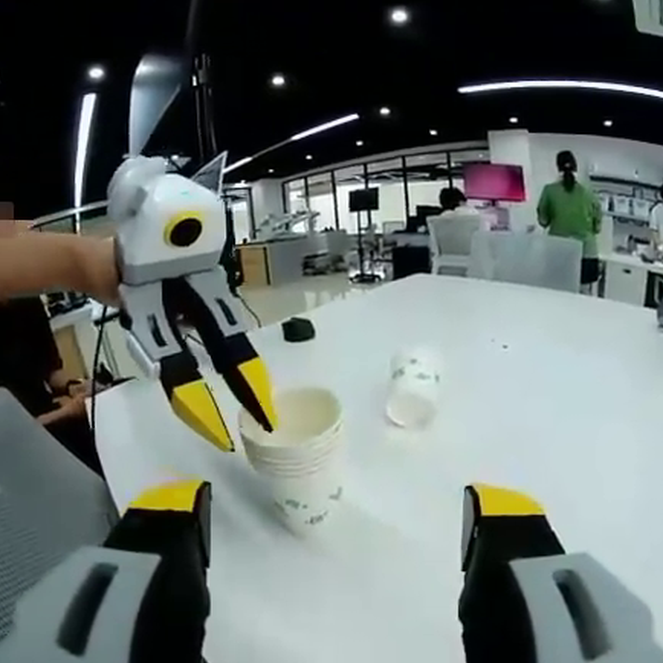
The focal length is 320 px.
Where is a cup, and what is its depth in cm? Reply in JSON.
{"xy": [416, 373], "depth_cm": 35.7}
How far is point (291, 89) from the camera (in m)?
3.060
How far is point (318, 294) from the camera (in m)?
4.101
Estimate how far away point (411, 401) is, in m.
0.340
